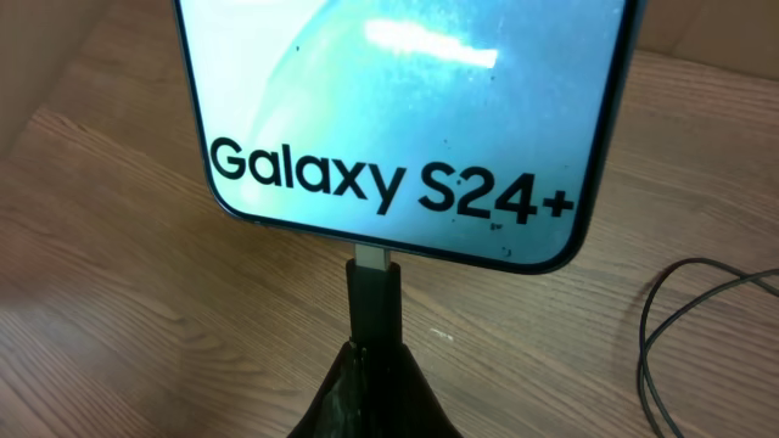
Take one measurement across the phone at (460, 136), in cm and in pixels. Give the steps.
Physical size ≈ 7.2 cm
Edge pixels: (200, 136), (610, 136)
Apparent size = 610 - 200 = 410 px
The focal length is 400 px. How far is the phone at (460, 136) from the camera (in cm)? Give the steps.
Distance = focal length * physical size / apparent size = 400 * 7.2 / 410 = 7.0 cm
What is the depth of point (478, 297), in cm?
43.1
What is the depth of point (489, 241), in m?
0.068
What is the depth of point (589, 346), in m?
0.395
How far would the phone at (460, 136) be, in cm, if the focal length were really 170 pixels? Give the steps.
Distance = focal length * physical size / apparent size = 170 * 7.2 / 410 = 3.0 cm
